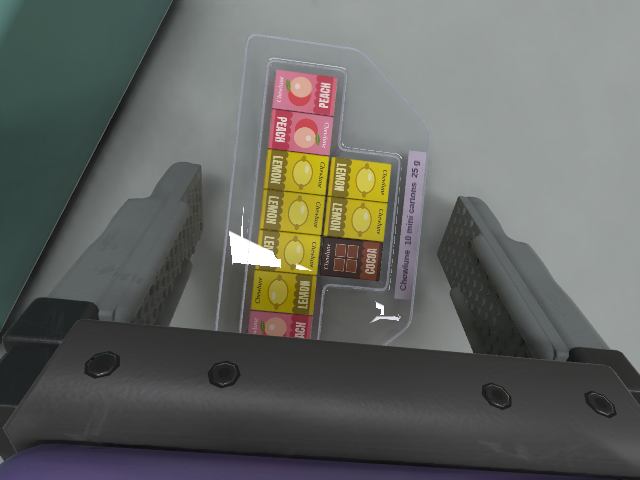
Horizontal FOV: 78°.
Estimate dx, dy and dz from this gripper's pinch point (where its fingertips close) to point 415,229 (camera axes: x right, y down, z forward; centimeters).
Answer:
(3.7, 0.6, 1.2)

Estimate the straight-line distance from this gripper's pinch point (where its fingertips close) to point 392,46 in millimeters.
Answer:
86

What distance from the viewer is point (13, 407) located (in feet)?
0.203

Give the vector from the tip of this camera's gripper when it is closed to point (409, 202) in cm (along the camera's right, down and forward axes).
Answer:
(3.4, -0.5, 1.2)

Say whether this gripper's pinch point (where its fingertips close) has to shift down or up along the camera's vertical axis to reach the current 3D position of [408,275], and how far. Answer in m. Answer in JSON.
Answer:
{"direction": "down", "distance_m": 0.026}

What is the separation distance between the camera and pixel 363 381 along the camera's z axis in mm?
62

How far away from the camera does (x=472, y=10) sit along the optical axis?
0.181 meters

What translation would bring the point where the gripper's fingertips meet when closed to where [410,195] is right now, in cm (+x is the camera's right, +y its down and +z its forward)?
(3.5, -0.8, 1.2)

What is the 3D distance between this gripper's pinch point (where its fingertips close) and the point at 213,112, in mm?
69

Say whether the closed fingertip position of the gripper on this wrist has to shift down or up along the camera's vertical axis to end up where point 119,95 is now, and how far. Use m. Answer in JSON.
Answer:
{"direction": "up", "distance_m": 0.047}

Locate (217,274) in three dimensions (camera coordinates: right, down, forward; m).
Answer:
(-0.044, 0.015, 0.171)

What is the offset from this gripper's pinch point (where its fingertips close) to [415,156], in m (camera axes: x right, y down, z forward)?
(0.037, -0.024, 0.012)

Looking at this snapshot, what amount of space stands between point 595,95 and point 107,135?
0.728ft

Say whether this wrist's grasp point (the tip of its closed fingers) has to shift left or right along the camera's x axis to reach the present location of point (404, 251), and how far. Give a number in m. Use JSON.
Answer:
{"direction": "right", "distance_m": 0.032}

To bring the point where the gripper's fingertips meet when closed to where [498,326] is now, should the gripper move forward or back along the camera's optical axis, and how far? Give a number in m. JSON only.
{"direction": "back", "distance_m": 0.042}

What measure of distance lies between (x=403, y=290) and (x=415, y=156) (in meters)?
0.056

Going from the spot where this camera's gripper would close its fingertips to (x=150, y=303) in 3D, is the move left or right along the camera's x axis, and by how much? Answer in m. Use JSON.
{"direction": "left", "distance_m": 0.046}

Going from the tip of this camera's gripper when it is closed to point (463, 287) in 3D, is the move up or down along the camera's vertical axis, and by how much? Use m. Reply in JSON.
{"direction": "down", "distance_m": 0.027}

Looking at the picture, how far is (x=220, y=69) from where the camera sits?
0.565ft
